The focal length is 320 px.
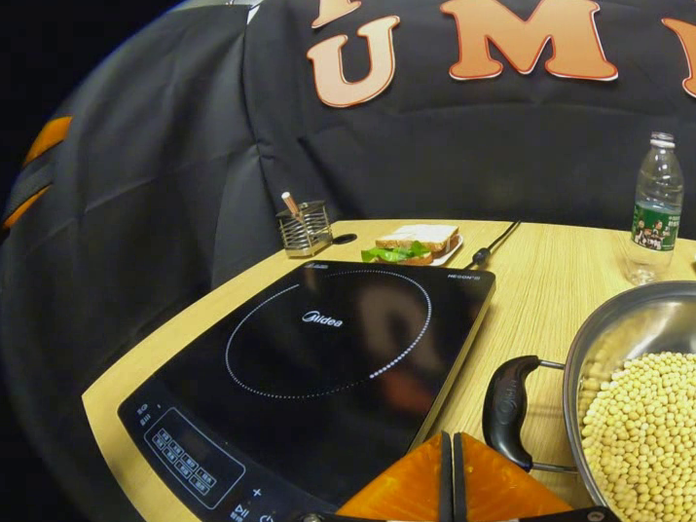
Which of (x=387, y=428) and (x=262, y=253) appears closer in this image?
(x=387, y=428)

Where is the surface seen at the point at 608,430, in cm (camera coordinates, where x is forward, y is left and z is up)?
(11.6, -15.9, -12.4)

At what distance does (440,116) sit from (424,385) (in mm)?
661

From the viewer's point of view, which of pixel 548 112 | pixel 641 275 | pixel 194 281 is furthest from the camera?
pixel 194 281

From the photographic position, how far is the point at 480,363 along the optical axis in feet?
0.772

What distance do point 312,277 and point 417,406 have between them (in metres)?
0.241

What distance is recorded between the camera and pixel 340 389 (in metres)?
0.190

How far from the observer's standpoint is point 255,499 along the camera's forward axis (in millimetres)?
118

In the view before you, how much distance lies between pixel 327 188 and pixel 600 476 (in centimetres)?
95.8

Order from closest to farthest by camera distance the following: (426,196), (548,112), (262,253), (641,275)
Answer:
1. (641,275)
2. (548,112)
3. (426,196)
4. (262,253)

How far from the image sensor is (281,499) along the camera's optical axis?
11.6cm

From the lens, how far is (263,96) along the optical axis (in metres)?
0.882

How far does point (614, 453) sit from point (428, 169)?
0.712m

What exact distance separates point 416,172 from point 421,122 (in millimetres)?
146

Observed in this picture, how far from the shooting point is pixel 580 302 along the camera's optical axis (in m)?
0.272

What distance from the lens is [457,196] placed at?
2.233ft

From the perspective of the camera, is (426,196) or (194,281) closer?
(426,196)

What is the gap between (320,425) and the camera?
163mm

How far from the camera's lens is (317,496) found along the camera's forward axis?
11.5 cm

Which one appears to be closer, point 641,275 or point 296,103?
point 641,275

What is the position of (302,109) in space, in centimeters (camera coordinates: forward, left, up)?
(85.5, 18.1, 52.5)

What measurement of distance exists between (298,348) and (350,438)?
0.108 metres

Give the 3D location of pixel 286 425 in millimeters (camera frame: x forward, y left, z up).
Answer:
(168, 47, -111)
